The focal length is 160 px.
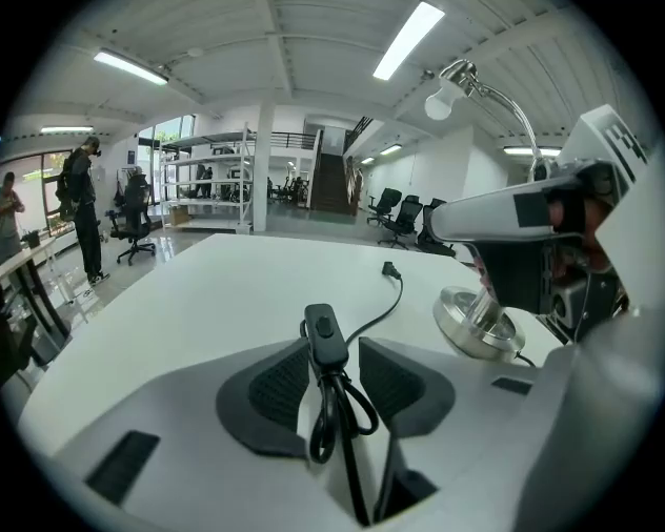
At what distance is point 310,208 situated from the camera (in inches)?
186.71

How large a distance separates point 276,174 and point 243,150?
463.7 centimetres

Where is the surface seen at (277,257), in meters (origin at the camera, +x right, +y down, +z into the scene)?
(-0.117, -0.019, 0.325)

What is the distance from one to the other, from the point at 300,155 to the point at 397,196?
461.2 cm

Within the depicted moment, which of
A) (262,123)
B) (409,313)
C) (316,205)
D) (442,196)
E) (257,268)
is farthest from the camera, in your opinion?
(316,205)

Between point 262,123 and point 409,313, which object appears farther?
point 262,123

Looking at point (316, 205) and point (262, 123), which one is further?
point (316, 205)

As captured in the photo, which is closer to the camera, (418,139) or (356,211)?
(418,139)

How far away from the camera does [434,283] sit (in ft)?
0.979

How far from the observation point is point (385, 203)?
150.73 inches

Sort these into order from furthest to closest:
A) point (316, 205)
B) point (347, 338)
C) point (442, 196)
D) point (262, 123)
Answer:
point (316, 205) > point (442, 196) > point (262, 123) > point (347, 338)

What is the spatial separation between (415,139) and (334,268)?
4808 mm

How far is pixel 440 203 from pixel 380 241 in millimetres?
1467

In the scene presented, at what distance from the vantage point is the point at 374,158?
193.27 inches

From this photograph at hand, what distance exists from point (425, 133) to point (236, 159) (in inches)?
147.45

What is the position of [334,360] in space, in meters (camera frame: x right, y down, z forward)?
(0.001, 0.062, 0.096)

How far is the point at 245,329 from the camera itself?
15.7cm

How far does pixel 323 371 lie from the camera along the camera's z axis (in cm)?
9.9

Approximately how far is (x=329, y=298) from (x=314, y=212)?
446.6cm

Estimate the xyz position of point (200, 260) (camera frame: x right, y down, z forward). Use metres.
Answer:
(-0.267, -0.011, 0.268)

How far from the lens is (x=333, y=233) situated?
3469mm

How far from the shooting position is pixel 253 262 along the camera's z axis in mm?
292

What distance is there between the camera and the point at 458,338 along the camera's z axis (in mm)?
149
